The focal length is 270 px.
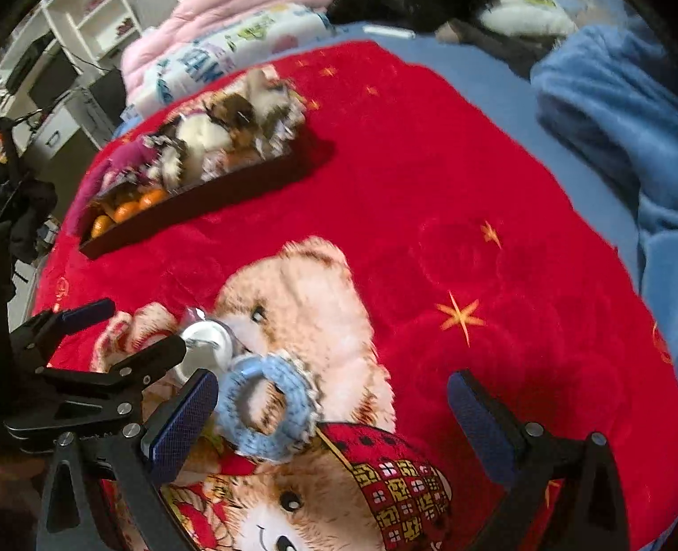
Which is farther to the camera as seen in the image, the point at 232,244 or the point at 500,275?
the point at 232,244

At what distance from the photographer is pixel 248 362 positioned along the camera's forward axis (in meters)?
0.148

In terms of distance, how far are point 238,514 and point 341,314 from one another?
14.2 centimetres

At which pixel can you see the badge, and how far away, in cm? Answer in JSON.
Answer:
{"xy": [204, 341], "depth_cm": 17.3}

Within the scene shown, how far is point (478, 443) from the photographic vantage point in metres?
0.073

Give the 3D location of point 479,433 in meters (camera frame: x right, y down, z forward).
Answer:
(0.050, 0.054, 0.075)

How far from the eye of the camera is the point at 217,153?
229 millimetres

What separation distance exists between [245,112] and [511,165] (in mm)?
257

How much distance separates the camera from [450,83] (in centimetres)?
33.6

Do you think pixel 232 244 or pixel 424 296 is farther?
pixel 232 244

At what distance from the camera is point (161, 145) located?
0.244m

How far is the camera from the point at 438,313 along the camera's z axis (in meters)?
0.151

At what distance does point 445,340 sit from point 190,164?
26.1 centimetres

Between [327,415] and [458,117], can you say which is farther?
[458,117]

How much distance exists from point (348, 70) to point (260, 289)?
1.344 feet

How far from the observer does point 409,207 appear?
201 millimetres

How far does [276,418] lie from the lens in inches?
5.40

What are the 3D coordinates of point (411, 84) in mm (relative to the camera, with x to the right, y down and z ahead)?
(99, -259, 296)
